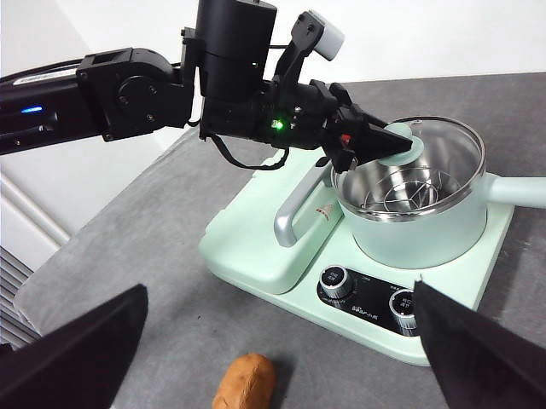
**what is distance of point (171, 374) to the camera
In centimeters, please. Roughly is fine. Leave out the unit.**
51

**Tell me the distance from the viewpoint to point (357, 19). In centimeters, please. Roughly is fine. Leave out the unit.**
78

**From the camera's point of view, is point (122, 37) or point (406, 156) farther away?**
point (122, 37)

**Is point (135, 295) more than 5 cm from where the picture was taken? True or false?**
true

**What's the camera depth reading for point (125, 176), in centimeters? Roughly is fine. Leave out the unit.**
163

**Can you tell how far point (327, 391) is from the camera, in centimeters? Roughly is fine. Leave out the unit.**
42

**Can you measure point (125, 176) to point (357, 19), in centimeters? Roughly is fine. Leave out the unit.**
120

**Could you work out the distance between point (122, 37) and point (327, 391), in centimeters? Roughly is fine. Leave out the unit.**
124

